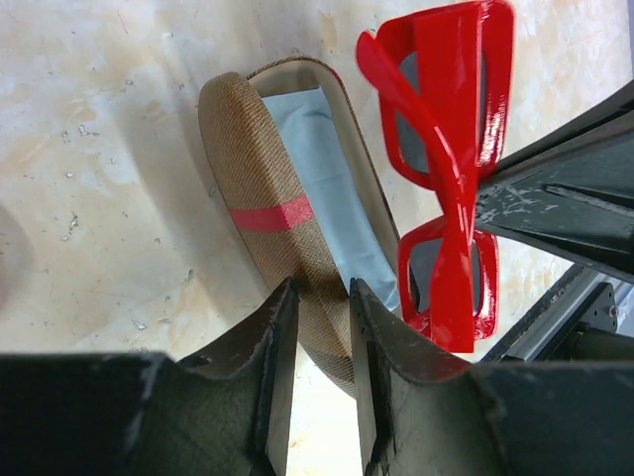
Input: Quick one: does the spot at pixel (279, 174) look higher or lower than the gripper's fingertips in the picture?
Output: Higher.
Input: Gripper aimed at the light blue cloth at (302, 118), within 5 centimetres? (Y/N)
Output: Y
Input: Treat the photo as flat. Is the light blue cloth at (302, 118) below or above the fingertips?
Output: Above.
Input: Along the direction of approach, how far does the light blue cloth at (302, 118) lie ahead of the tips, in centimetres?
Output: 7.5 centimetres.
